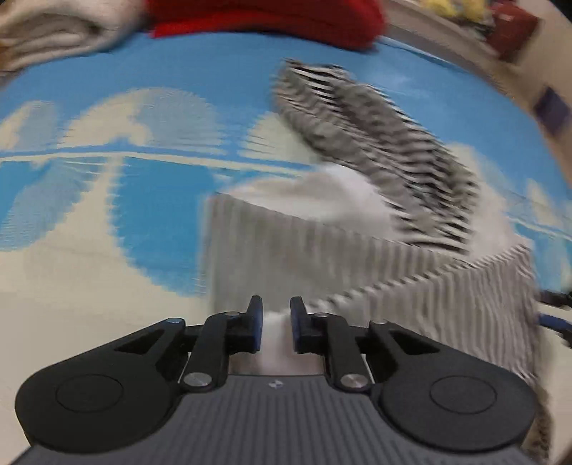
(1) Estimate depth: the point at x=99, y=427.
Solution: about 1.4 in
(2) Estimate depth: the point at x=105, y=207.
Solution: about 9.6 in
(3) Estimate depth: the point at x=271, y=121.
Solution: about 13.4 in
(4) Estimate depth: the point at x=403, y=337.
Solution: about 3.2 in
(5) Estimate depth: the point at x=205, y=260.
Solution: about 9.2 in
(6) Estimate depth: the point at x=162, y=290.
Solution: about 8.6 in
